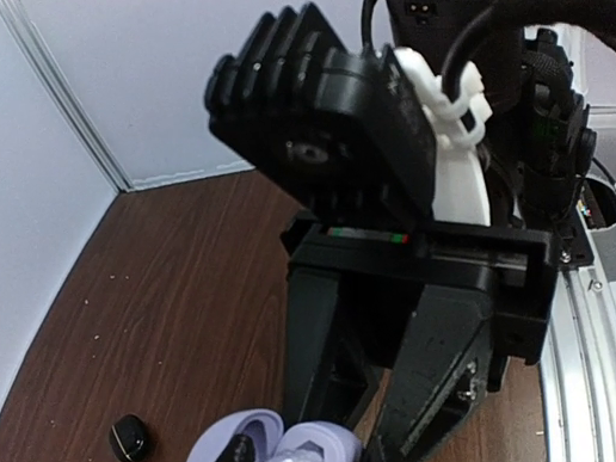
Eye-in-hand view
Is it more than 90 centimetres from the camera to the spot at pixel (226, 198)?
no
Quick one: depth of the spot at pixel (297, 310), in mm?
125
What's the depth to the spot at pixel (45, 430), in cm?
40.6
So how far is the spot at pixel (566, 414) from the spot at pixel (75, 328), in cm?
62.3
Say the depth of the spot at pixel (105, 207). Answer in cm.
76.7
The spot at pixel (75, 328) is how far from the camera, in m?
0.524
